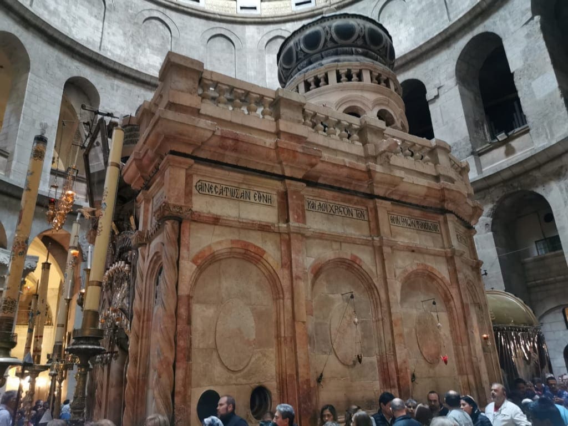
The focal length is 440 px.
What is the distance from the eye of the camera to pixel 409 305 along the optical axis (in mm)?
10086

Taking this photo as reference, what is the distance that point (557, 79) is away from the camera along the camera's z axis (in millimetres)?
20203

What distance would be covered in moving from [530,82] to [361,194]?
635 inches

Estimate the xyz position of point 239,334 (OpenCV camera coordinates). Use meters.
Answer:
(-0.78, 2.13, 7.67)

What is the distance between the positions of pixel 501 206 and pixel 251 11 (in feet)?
78.7

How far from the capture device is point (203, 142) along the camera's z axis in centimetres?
810

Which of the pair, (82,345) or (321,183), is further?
(321,183)

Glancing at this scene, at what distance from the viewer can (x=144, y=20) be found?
29.9 metres

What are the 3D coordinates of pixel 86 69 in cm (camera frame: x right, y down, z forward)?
(-1121, -813, 2491)

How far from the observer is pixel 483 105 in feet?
95.2

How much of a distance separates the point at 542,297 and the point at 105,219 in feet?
73.3

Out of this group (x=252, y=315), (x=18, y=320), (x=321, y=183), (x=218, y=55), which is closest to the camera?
(x=252, y=315)

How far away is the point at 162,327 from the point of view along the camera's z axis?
688 cm

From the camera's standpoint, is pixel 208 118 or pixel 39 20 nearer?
pixel 208 118

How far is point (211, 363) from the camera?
7.26 metres

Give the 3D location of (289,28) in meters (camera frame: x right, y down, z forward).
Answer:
(0.40, -14.18, 33.69)

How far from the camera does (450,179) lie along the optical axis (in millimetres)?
11680

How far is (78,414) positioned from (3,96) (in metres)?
26.8

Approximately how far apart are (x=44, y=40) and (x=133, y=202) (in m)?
17.3

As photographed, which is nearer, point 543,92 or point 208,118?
point 208,118

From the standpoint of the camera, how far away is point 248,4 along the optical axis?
114 ft

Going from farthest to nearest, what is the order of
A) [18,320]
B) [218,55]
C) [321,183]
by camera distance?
[218,55]
[18,320]
[321,183]

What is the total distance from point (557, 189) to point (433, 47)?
472 inches
